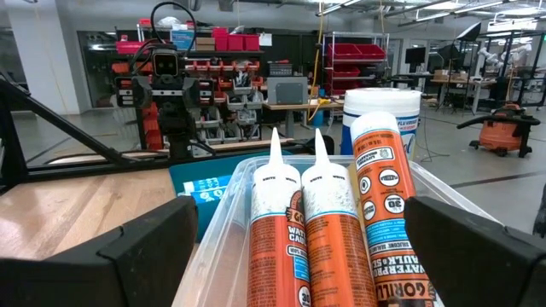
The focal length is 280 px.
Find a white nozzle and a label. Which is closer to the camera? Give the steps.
White nozzle: pixel (321, 154), depth ≈ 27.6 cm
Label: pixel (279, 286), depth ≈ 19.5 cm
Comparison: 19.5 < 27.6
Answer: label
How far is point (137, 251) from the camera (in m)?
0.065
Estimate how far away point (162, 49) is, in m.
0.557
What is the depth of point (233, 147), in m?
0.834
